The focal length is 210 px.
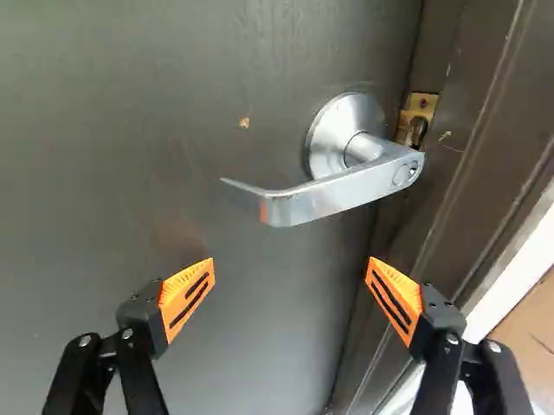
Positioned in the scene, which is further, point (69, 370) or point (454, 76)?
point (454, 76)

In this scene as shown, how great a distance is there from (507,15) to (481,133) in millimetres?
71

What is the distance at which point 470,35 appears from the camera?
0.442ft

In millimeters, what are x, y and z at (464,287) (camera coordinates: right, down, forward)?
(176, 70, 199)

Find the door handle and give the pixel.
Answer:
(333,193)

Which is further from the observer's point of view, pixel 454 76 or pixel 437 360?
pixel 454 76

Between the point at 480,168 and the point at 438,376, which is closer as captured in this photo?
the point at 438,376

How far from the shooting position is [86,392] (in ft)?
0.279

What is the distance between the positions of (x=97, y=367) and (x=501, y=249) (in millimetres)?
281

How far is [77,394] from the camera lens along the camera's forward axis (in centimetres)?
7.8

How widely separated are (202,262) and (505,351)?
186 mm

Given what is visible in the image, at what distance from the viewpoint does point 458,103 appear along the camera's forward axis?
0.154 metres

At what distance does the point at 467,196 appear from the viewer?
171 mm

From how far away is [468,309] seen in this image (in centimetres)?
21.5

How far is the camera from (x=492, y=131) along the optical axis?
14.4cm

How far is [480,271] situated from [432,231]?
0.051m

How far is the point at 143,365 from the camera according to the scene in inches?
3.57

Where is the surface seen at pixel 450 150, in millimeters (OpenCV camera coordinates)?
(137, -54, 168)
